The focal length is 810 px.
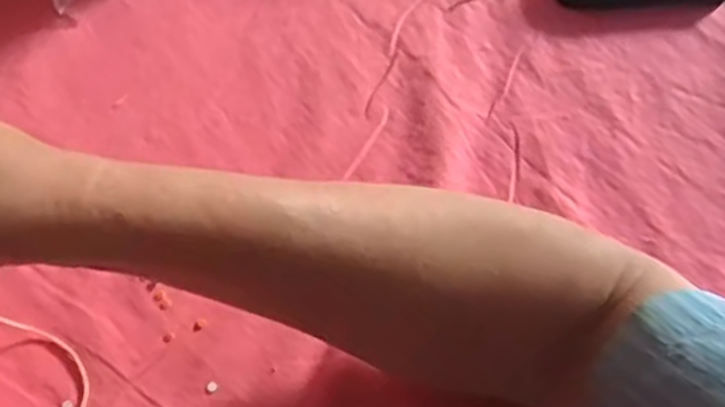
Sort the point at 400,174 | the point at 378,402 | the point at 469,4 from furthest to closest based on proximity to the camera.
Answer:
the point at 469,4 > the point at 400,174 > the point at 378,402

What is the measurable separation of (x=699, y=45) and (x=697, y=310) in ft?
0.898

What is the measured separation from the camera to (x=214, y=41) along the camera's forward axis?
532 mm

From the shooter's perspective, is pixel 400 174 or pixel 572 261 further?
pixel 400 174

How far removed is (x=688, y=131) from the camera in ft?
1.710

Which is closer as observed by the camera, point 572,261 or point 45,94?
point 572,261

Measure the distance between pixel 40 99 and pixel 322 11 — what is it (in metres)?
0.192

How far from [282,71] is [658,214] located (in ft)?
0.812

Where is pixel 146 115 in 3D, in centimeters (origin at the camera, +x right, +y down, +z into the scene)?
(-13.5, -5.4, 50.0)

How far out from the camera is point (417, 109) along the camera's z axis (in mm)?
513

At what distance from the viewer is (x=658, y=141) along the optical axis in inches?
20.28

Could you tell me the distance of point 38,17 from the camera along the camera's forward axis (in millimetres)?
536

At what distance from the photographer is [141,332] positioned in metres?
0.436

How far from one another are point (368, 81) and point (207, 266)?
0.233 meters

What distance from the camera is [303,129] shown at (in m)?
0.502

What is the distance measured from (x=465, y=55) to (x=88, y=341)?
11.62 inches

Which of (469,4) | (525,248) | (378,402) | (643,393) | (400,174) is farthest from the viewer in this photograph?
(469,4)

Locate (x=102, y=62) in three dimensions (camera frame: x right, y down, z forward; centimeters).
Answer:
(-16.9, -9.1, 52.2)

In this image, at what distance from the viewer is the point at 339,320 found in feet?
1.167

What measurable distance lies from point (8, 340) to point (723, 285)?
408mm

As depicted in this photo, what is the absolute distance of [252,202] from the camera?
322 millimetres

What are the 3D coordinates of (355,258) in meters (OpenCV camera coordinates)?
(-0.003, 0.023, 0.332)

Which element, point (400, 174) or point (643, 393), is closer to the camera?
point (643, 393)
